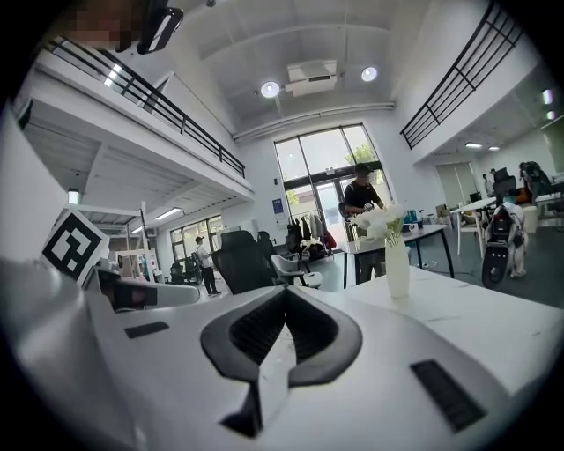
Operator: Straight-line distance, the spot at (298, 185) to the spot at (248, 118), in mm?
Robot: Approximately 3370 mm
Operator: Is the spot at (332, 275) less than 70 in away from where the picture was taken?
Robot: No
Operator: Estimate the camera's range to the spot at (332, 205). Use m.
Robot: Approximately 4.029 m
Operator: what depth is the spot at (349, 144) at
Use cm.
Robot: Approximately 399.1 cm
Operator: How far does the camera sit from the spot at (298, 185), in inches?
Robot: Approximately 165.7 in
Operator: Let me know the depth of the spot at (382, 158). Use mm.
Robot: Approximately 3526 mm
